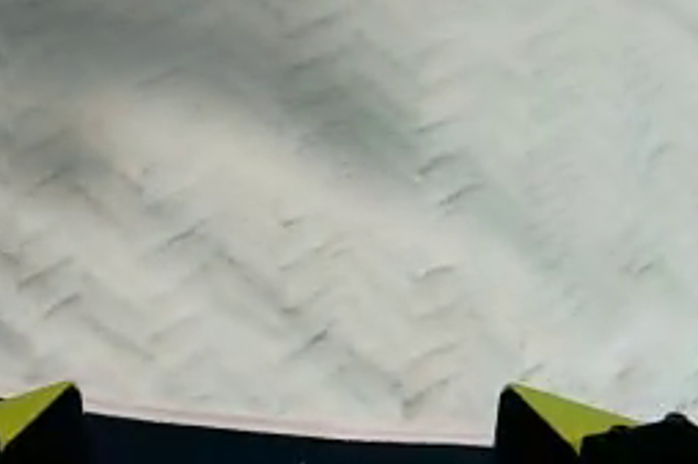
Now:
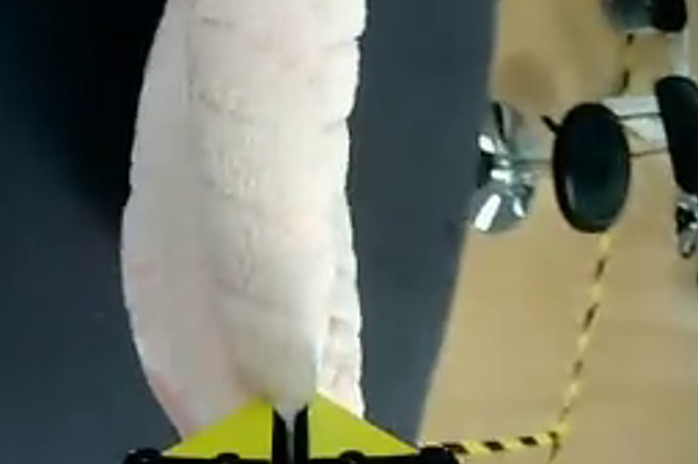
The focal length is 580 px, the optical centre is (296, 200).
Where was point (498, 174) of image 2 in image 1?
out of view
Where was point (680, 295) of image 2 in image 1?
out of view
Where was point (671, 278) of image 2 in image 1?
out of view
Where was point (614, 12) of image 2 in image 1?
out of view
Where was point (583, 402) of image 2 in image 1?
out of view
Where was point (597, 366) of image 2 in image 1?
out of view
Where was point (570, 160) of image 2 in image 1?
out of view
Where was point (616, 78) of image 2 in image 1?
out of view
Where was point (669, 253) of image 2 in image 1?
out of view
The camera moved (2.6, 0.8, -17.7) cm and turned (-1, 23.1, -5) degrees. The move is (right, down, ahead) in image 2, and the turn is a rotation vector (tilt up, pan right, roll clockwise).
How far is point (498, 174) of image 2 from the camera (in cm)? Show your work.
In image 1: out of view, so can't triangulate
Depth by eye ≈ 138.1 cm
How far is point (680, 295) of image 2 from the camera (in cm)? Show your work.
In image 1: out of view, so can't triangulate
Depth by eye ≈ 197.3 cm
